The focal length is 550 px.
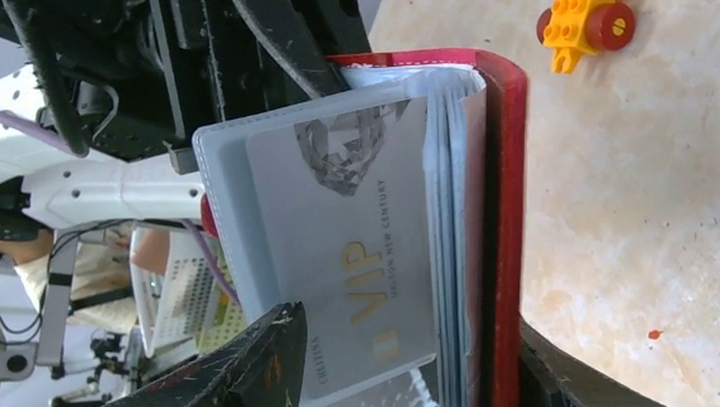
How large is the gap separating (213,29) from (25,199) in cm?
37.2

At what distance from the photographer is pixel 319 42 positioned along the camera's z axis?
195mm

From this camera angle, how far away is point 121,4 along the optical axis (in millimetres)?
248

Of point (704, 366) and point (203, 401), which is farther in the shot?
point (704, 366)

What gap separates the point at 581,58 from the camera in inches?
14.01

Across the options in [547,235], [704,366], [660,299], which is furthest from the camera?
[547,235]

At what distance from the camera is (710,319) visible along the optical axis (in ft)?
0.806

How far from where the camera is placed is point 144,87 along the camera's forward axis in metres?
0.299

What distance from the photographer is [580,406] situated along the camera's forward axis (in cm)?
7.4

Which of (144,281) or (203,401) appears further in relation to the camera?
(144,281)

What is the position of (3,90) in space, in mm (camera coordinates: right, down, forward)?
(-226, -72, 370)

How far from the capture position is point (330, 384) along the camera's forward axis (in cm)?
15.4

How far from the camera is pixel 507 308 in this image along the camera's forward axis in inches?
3.91

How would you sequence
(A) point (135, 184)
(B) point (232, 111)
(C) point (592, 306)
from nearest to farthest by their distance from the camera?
(B) point (232, 111) → (C) point (592, 306) → (A) point (135, 184)

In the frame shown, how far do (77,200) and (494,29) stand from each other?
1.236ft

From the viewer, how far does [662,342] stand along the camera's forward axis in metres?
0.266

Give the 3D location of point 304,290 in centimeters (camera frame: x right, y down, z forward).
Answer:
(-1.4, 2.2, 14.1)

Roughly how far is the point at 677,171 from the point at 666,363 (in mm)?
101

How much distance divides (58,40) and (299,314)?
18.2 centimetres

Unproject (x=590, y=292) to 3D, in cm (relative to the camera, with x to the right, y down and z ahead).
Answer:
(13.9, 5.4, 31.6)

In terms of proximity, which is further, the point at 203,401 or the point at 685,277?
the point at 685,277

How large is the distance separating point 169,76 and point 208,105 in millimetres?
17
